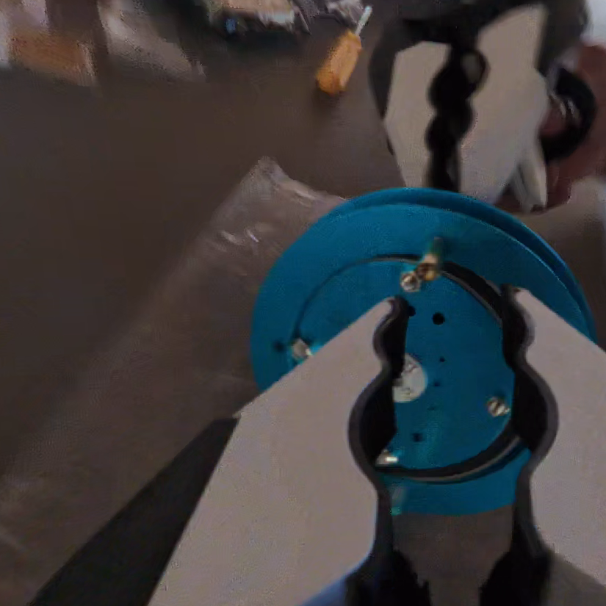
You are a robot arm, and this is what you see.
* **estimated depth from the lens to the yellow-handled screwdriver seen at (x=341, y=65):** 41.2cm
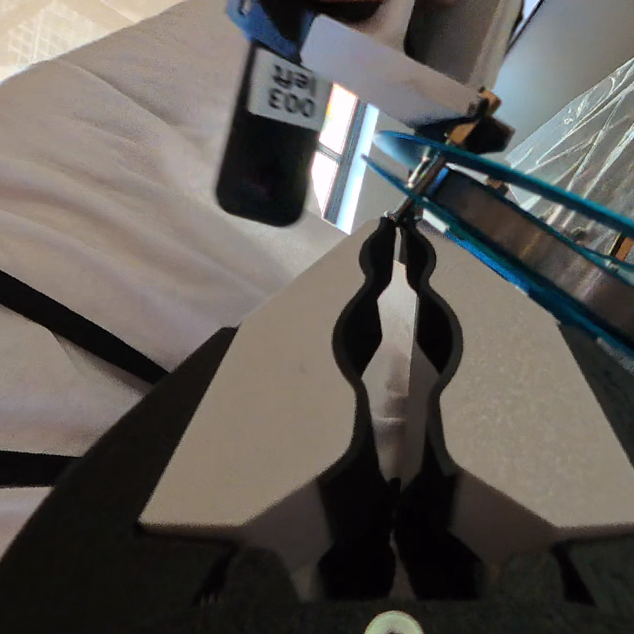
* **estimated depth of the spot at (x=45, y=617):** 6.4cm
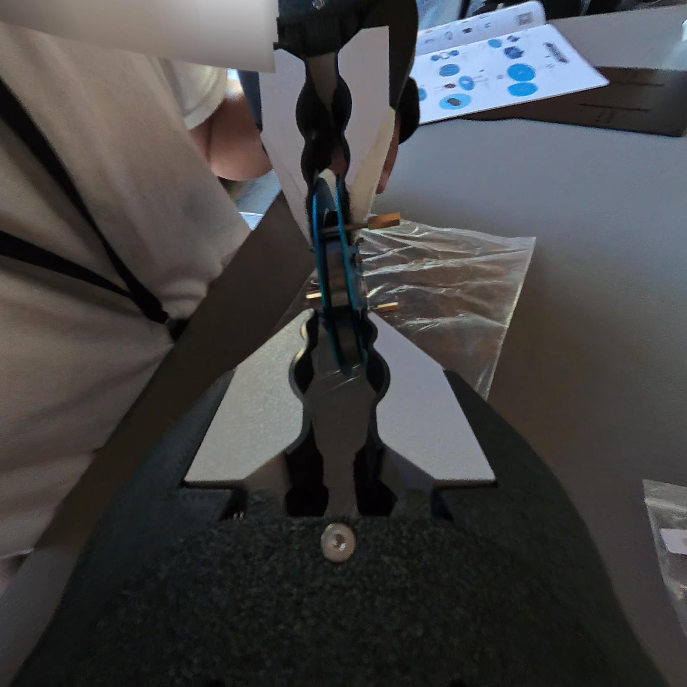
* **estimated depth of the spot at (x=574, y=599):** 4.6cm
